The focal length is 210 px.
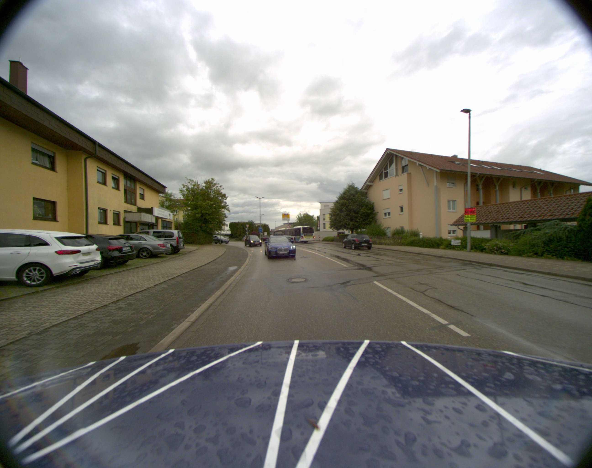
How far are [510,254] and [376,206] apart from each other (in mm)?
21661

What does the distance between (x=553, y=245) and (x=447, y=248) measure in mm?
6194

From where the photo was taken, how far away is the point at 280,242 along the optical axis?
1550cm

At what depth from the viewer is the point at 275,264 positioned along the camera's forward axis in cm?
1134

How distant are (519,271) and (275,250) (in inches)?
431

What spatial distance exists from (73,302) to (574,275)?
570 inches

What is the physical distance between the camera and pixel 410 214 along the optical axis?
26.6 meters

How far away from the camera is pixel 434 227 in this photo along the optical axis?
78.9ft

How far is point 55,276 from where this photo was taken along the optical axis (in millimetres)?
5827

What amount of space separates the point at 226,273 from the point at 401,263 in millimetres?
8641

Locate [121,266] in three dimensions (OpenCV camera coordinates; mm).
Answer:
(-8256, 1429, 9776)

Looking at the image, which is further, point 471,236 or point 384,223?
point 384,223

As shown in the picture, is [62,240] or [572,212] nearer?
[62,240]

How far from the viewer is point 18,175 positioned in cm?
981

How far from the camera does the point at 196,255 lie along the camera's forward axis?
53.2 feet

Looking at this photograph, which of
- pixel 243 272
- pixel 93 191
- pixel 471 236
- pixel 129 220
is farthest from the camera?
pixel 129 220

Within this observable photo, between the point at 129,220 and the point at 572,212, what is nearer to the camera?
the point at 572,212

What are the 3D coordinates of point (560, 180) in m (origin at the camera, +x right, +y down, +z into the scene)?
(35.42, -7.47, 27.92)

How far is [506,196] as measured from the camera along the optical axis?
27165mm

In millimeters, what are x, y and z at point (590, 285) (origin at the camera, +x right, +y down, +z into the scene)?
(8173, 1384, 5797)

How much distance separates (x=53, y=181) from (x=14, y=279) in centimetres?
949

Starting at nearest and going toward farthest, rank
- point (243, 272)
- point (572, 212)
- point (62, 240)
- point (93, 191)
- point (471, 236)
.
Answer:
point (62, 240), point (243, 272), point (572, 212), point (93, 191), point (471, 236)

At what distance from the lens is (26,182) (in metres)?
10.2
